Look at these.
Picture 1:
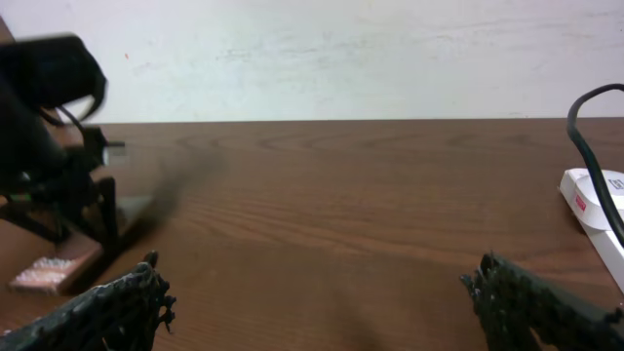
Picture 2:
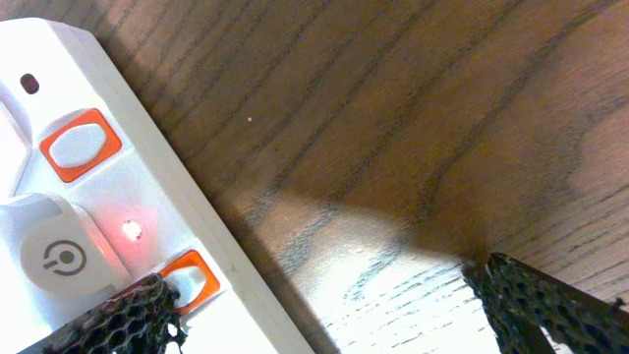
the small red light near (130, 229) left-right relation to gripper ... left
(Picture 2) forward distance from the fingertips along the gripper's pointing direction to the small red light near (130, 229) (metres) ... 0.01
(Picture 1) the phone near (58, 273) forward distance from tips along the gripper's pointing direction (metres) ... 0.18
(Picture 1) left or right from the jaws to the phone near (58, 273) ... left
